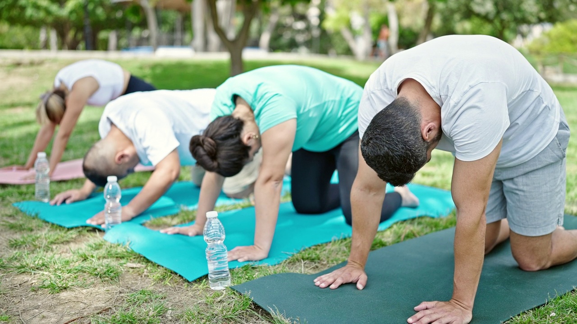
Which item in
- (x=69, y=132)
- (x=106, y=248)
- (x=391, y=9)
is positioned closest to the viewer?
(x=106, y=248)

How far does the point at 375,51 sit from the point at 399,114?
33.7 m

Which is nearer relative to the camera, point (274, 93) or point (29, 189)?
point (274, 93)

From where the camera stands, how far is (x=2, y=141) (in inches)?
291

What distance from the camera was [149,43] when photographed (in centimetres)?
3684

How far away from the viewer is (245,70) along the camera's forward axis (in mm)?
14453

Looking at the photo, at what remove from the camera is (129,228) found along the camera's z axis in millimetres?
3557

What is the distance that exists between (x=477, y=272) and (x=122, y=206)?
3.12 metres

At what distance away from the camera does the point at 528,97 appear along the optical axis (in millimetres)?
2307

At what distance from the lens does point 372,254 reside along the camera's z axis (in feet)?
10.5

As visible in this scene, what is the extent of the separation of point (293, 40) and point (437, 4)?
64.9ft

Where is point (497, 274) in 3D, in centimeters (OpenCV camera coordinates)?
(115, 62, 285)

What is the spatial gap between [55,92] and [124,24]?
26257 millimetres

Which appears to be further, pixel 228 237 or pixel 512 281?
pixel 228 237

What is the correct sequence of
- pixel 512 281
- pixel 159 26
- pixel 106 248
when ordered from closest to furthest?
pixel 512 281 < pixel 106 248 < pixel 159 26

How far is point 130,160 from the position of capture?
3.79m

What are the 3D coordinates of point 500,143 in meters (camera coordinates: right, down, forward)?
(0.84, -0.07, 2.06)

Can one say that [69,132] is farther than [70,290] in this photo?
Yes

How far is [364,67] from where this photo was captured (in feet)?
55.1

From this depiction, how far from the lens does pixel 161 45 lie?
3381 cm

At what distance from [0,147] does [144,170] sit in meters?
2.67

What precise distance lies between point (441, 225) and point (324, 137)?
1.09m

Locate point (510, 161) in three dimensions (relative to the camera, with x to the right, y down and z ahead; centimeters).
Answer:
(109, 0, 254)
